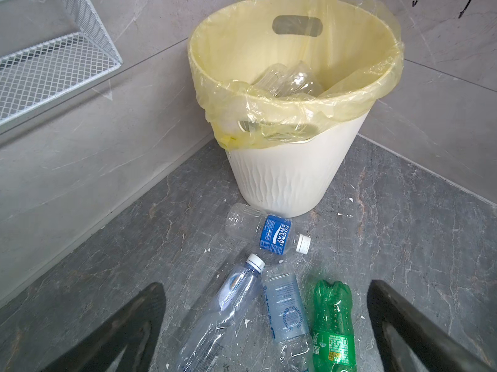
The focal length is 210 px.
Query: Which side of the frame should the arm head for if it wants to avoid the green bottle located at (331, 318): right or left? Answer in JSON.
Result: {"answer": "left"}
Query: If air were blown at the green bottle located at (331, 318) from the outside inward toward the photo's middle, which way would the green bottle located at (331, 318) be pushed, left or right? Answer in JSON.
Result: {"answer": "left"}
